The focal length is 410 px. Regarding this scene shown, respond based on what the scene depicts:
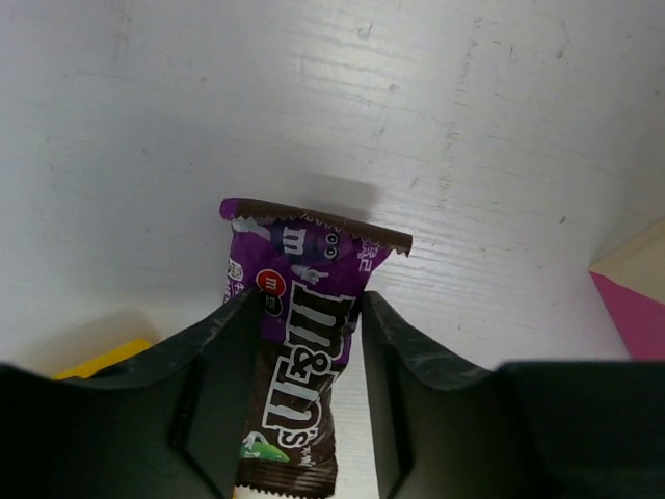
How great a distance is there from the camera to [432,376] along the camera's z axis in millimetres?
71

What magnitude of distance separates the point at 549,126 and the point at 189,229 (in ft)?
0.442

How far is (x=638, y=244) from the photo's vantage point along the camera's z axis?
6.64 inches

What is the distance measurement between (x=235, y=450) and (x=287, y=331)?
0.039m

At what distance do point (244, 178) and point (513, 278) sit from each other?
118 mm

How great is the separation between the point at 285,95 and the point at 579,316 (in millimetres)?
162

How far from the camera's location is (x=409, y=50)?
0.426 feet

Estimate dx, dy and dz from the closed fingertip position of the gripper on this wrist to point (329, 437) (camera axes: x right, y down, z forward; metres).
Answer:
(0.007, 0.052, 0.002)

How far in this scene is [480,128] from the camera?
0.470ft

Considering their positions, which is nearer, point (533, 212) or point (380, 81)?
point (380, 81)

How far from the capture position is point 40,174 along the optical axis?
13.1cm

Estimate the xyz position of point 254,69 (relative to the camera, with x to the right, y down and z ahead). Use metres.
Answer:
(-0.022, -0.057, 0.126)

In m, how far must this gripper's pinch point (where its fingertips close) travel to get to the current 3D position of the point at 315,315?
0.017

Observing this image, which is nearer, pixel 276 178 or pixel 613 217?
pixel 276 178

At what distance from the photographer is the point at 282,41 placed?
0.124 metres

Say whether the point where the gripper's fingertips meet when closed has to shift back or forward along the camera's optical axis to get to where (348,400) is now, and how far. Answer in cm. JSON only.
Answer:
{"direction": "forward", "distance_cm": 3.9}

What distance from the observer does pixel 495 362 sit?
0.191m

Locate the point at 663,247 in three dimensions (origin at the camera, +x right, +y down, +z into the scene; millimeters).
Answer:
(135, -2, 161)

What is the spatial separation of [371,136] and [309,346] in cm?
7.4

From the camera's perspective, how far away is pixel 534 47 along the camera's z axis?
0.134m

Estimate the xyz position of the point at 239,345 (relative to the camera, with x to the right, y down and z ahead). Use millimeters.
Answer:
(-24, 26, 117)

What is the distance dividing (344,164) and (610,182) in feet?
0.352

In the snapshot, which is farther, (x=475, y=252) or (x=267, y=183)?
(x=475, y=252)

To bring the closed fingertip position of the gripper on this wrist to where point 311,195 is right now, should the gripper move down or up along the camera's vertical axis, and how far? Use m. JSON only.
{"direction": "up", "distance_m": 0.037}

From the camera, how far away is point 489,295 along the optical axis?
0.572 feet
